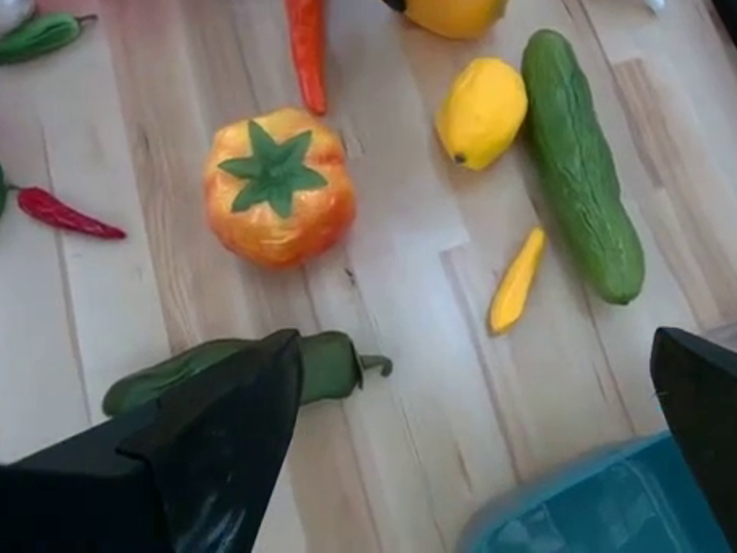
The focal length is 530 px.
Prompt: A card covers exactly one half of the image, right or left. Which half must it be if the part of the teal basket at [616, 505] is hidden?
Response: Right

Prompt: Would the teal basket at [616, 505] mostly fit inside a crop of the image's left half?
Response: No

